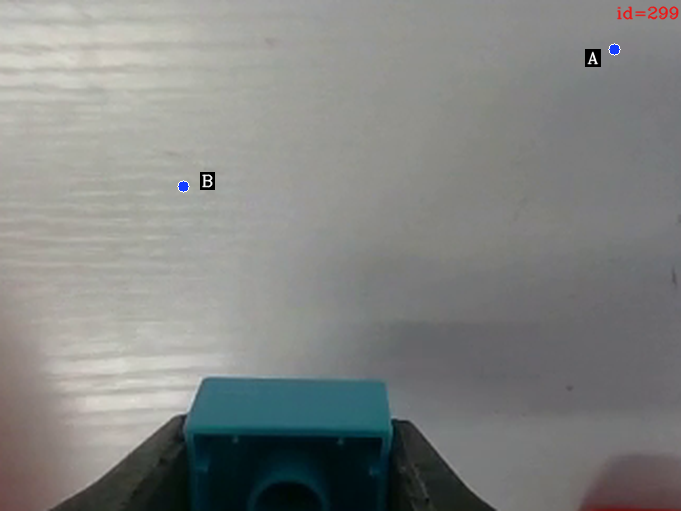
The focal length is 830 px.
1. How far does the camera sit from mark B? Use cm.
around 18.6 cm
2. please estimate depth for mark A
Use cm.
around 18.0 cm
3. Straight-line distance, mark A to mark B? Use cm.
around 9.7 cm
